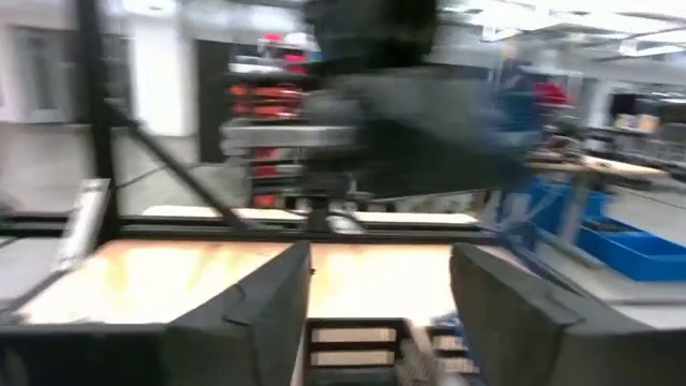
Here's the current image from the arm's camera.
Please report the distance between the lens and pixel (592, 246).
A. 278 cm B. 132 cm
A.
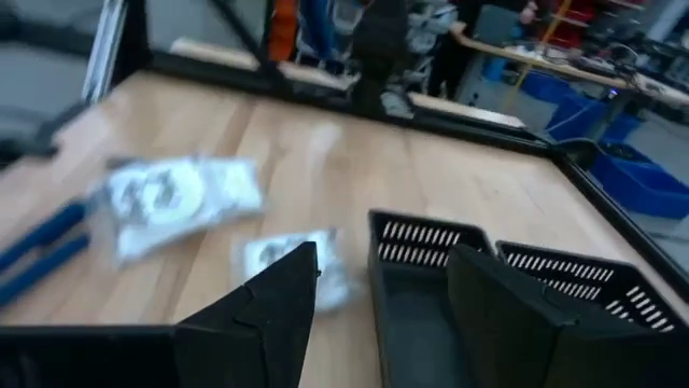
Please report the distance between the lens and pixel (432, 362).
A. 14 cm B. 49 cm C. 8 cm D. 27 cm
D.
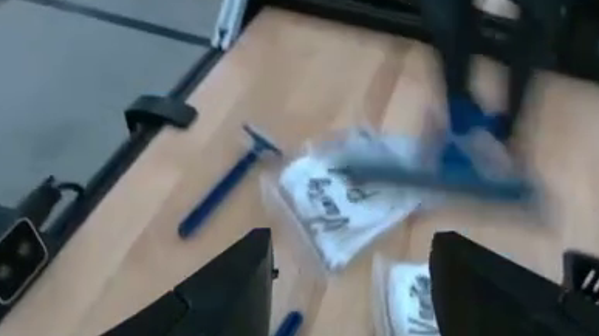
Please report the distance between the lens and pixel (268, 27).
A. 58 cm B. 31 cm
A.
